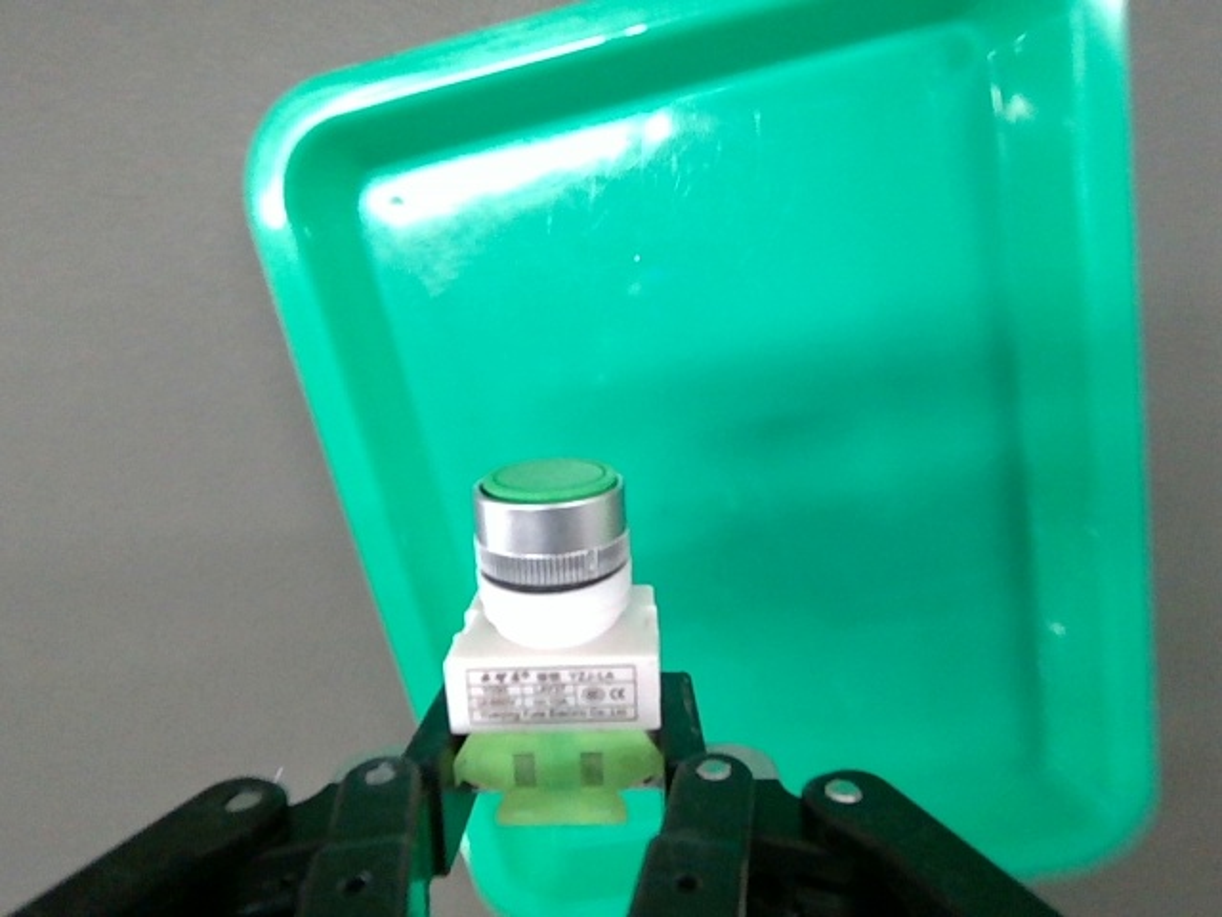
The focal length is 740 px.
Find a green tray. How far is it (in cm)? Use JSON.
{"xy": [787, 258], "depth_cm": 25.1}
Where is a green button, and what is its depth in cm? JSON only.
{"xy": [554, 478], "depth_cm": 13.9}
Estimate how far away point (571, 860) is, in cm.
31.7
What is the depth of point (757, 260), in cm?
25.2
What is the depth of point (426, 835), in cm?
11.5
